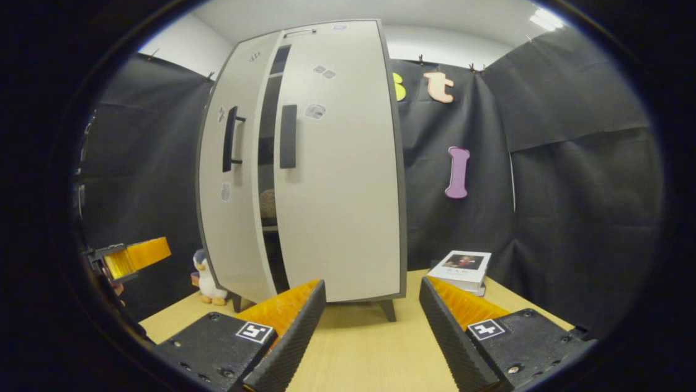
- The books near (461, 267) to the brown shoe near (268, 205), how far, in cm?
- Estimated: 61.4 cm.
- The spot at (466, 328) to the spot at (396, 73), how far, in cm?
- Estimated: 123.8 cm.
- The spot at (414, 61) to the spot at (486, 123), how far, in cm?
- Estimated: 62.8 cm.
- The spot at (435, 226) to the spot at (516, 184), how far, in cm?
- Estimated: 53.5 cm.
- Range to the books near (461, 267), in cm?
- The books near (461, 267) sits about 54.0 cm away.
